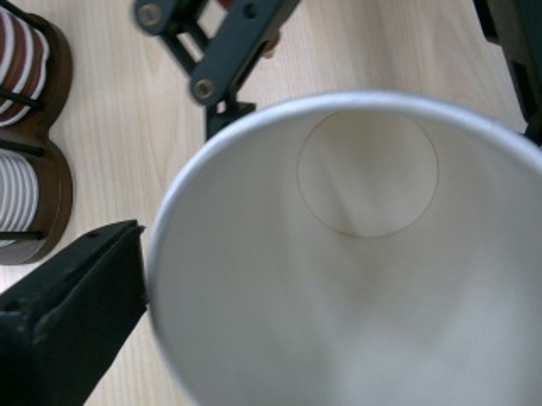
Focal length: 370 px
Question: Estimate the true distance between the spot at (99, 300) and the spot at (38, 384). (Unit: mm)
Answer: 15 mm

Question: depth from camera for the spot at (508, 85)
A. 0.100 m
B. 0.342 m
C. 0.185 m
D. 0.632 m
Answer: C

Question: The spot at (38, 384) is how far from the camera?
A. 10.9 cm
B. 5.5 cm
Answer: B

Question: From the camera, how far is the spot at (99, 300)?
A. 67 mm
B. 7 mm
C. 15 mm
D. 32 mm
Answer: A

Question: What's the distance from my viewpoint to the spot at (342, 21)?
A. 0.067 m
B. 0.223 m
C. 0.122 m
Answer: B

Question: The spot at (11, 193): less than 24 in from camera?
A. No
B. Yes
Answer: B

